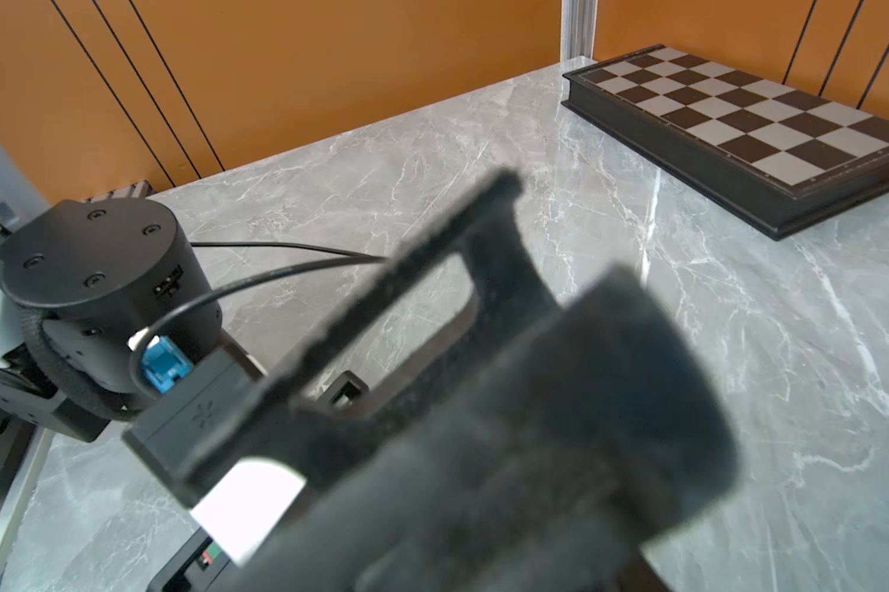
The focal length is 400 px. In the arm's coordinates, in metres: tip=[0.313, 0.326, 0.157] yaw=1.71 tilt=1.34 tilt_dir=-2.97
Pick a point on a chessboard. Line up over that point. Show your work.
Chessboard: at (818, 155)
Spot straight below the gripper: below the image
Offset right in the image ≈ 0.297 m
Offset up in the image ≈ 0.260 m
Image right, in the arm's axes = (cos(yaw), sin(yaw)) = (cos(1.71), sin(1.71)) = (-0.139, 0.990)
Image up, in the arm's axes = (-sin(yaw), cos(yaw)) = (-0.990, -0.139)
Move = offset right × image right + offset up × image up = 0.297 × (-0.139, 0.990) + 0.260 × (-0.990, -0.139) = (-0.299, 0.258) m
Target = tip + move = (0.313, 0.326) + (-0.299, 0.258) = (0.014, 0.584) m
Length of the move = √((-0.299)² + 0.258²) = 0.395 m
Lined up before moving (within 0.02 m)? 0.395 ≥ 0.02, so no
